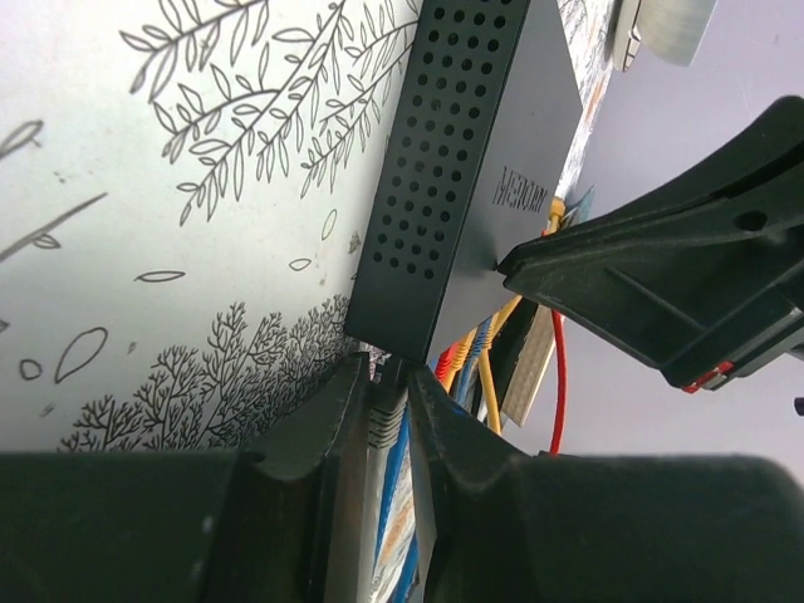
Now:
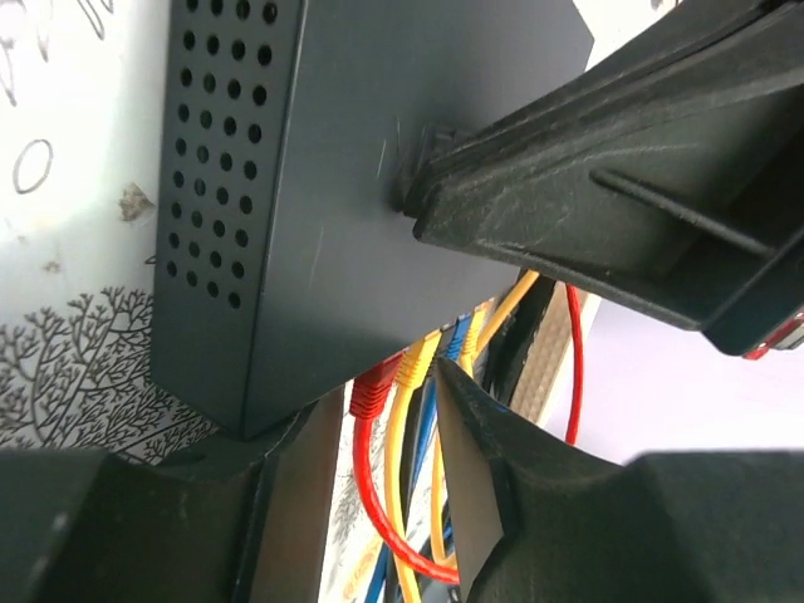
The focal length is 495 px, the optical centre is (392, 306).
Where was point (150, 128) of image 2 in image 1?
[368, 198]
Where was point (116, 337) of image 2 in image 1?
[332, 326]
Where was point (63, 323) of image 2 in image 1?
[318, 316]
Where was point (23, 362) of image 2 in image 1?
[301, 340]
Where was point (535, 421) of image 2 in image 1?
[523, 412]
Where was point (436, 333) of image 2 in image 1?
[473, 331]
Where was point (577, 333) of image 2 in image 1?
[559, 335]
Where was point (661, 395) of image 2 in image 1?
[617, 394]
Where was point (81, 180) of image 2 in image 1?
[341, 231]
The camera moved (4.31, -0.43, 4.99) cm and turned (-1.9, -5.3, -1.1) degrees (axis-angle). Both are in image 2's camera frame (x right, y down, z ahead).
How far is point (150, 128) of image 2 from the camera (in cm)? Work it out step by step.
Match in image 1: (368, 198)
Lens distortion: small
With the camera's turn undone = (368, 198) rotated by (1.9, 5.3, 1.1) degrees = (416, 181)
Parallax in x = 416 - 150 = 266 px
Pixels from centre = 416 - 392 = 24 px
Depth = (focal length * move right - pixels from centre * move ahead) / parallax = (495 * 4.31 - 24 * 4.99) / 266 = (2133.45 - 119.76) / 266 = 2013.69 / 266 = 7.6 cm
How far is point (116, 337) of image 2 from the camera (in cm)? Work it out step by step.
Match in image 1: (332, 326)
Lens distortion: small
With the camera's turn undone = (332, 326) rotated by (1.9, 5.3, 1.1) degrees = (378, 309)
Parallax in x = 378 - 116 = 262 px
Pixels from centre = 378 - 392 = -14 px
Depth = (focal length * move right - pixels from centre * move ahead) / parallax = (495 * 4.31 - (-14) * 4.99) / 262 = (2133.45 - (-69.86)) / 262 = 2203.31 / 262 = 8.4 cm
